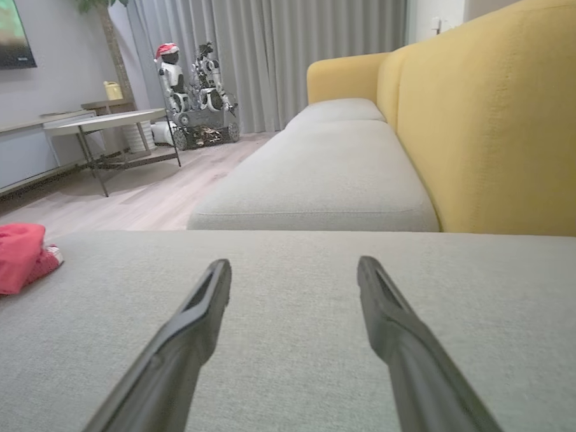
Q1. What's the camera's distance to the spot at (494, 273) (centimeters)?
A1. 32.9

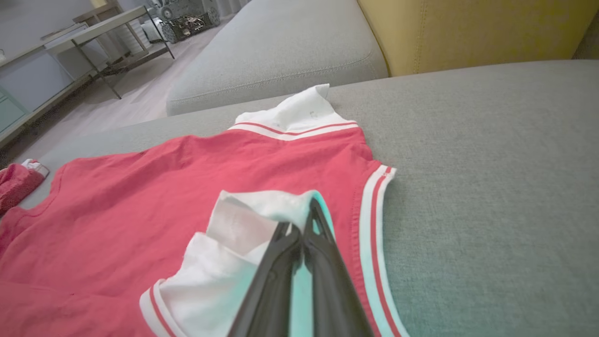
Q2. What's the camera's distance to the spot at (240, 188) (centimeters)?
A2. 21.1

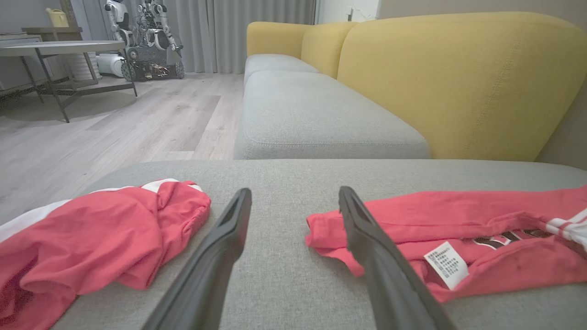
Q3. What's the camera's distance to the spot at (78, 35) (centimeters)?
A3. 212.1

